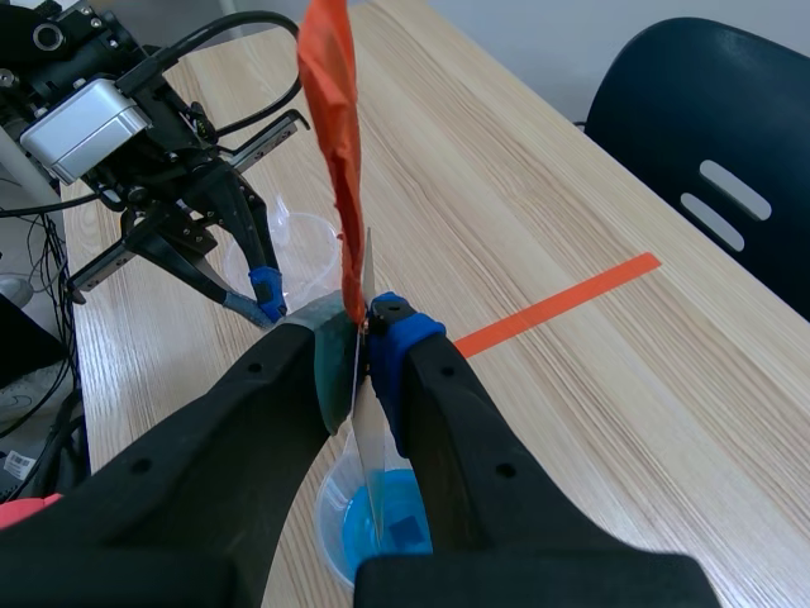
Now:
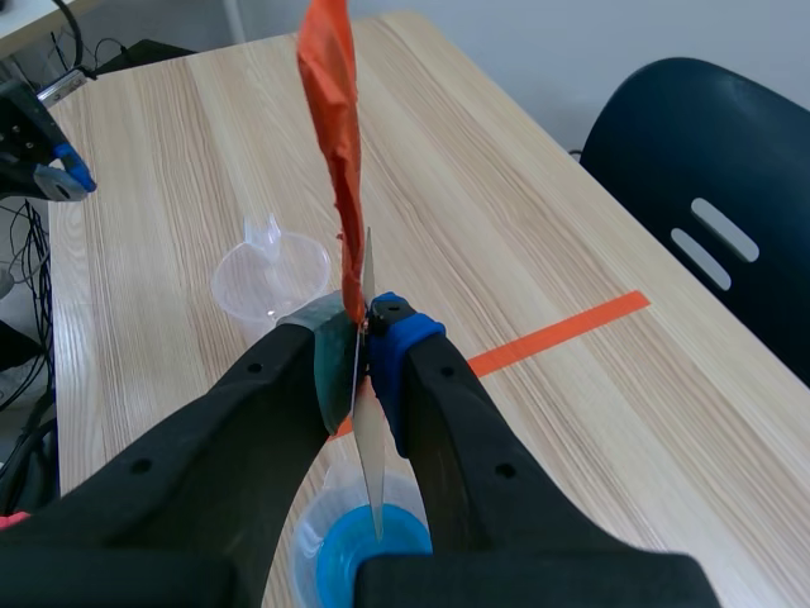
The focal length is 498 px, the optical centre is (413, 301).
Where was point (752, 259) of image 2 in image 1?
[764, 217]
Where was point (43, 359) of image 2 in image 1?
[67, 364]
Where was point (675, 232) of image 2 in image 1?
[684, 196]
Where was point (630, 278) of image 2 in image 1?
[641, 241]
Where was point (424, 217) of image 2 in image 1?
[430, 194]
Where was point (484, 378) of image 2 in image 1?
[498, 346]
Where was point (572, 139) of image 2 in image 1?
[576, 111]
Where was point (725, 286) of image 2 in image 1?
[739, 247]
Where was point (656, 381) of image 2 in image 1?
[671, 340]
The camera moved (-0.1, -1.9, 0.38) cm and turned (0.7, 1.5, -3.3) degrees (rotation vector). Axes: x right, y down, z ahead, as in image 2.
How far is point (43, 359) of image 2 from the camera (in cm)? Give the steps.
In image 1: (67, 364)
Lens distortion: small
With the camera's turn undone = (67, 364) rotated by (-0.7, -1.5, 3.3) degrees = (43, 351)
Shift in y = 351 - 359 = -8 px, too small to triangulate
Estimated depth ~ 111.7 cm
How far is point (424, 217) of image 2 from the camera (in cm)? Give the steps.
In image 1: (430, 194)
Lens distortion: small
With the camera's turn undone = (430, 194) rotated by (-0.7, -1.5, 3.3) degrees = (423, 201)
Shift in y = 201 - 217 = -16 px
Pixels from centre = 201 - 301 = -100 px
Depth = (focal length * move down - pixels from centre * move ahead) / shift = (498 * (-1.9) - (-100) * 0.38) / (-16) = (-946.2 - (-38)) / (-16) = -908.2 / (-16) = 56.8 cm
